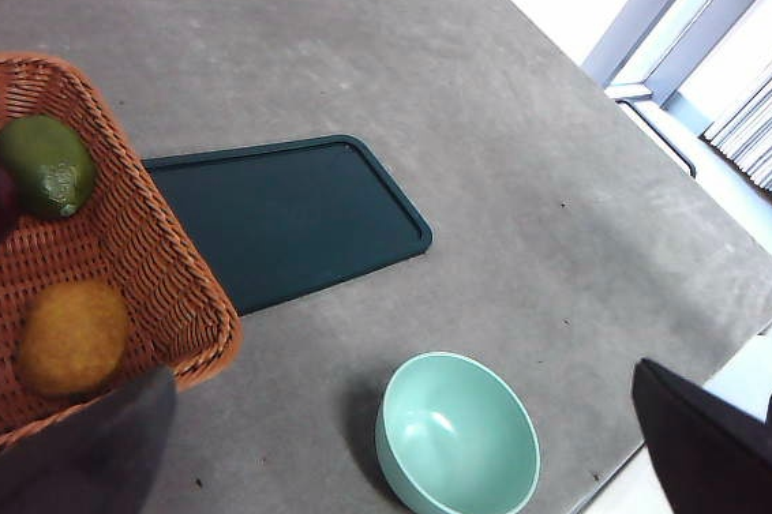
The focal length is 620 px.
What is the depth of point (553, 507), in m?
0.486
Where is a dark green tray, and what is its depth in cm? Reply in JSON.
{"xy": [289, 220], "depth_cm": 55.8}
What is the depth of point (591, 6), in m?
1.600
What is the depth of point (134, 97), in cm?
58.1
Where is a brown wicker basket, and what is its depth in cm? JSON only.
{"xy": [126, 237], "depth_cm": 43.5}
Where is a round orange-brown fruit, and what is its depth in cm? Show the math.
Pixel: (77, 326)
Edge pixels: (73, 282), (73, 394)
Apparent size = 394 - 282 = 112 px
Actual size ≈ 6.4 cm
Depth = focal length * actual size / apparent size = 620 * 6.4 / 112 = 35.4 cm
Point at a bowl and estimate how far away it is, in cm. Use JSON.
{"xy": [456, 435], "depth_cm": 47.5}
